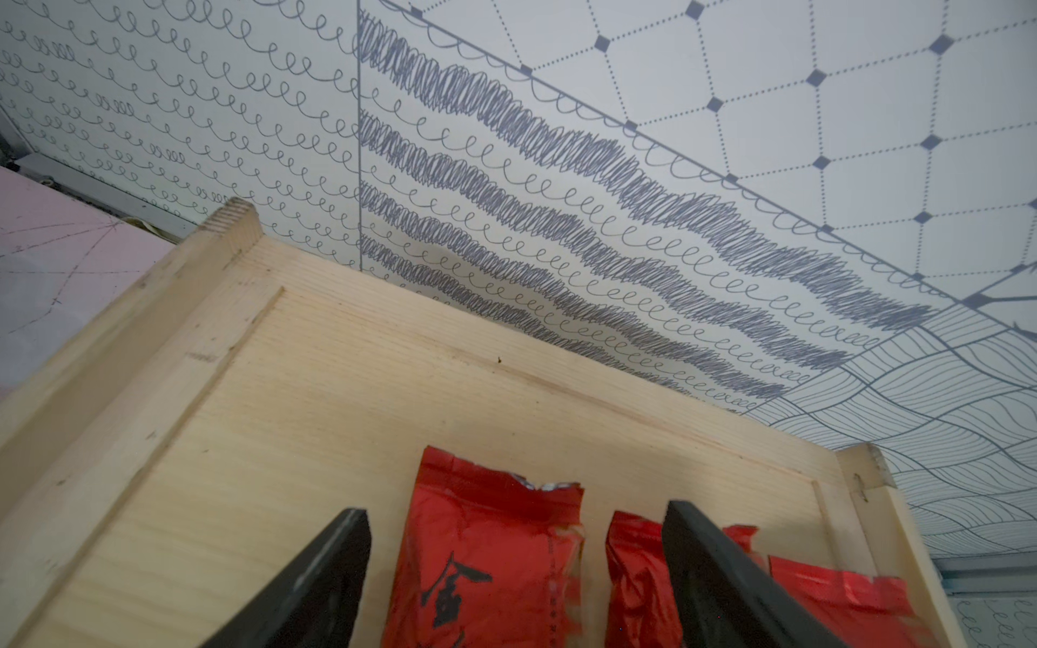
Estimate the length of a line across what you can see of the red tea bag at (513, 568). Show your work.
True size ~ 4.8 cm
Edge pixels: (401, 546), (579, 581)
Size in pixels = sqrt((579 - 401)**2 + (581 - 546)**2) = 181 px
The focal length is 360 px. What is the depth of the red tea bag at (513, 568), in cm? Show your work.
Distance from the camera = focal length * true size / size in pixels = 360 * 4.8 / 181 = 9.5 cm
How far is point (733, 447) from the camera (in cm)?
16.8
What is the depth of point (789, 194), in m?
0.216
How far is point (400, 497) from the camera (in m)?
0.118
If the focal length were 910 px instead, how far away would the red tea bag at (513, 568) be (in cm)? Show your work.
Distance from the camera = focal length * true size / size in pixels = 910 * 4.8 / 181 = 24.1 cm
